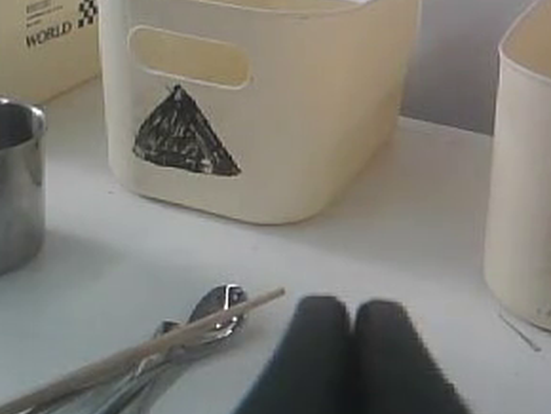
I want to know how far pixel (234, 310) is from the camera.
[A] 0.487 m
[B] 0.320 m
[A]
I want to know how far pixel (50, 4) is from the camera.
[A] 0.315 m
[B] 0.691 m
[B]
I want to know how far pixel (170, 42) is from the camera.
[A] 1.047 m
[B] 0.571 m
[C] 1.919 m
[B]
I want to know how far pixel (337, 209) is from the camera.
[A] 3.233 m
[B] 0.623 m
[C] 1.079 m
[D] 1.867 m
[B]
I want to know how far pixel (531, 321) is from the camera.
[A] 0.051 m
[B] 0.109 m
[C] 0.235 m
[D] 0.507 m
[D]
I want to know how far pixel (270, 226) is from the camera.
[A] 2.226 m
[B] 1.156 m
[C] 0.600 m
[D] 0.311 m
[C]
